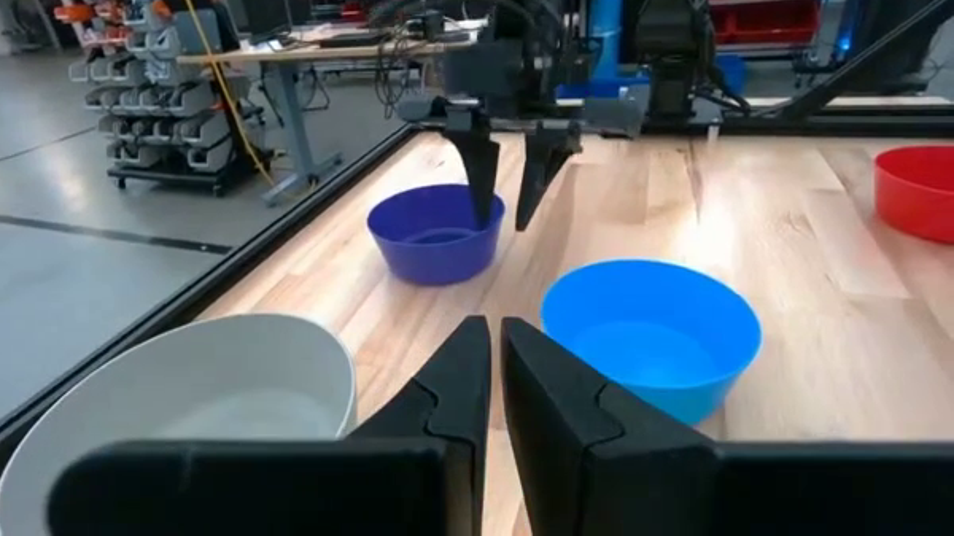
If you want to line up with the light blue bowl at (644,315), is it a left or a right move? right
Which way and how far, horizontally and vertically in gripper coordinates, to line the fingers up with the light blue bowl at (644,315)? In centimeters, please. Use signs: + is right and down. [12.6, 10.8]
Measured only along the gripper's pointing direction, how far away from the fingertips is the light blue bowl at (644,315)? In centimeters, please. 22.8
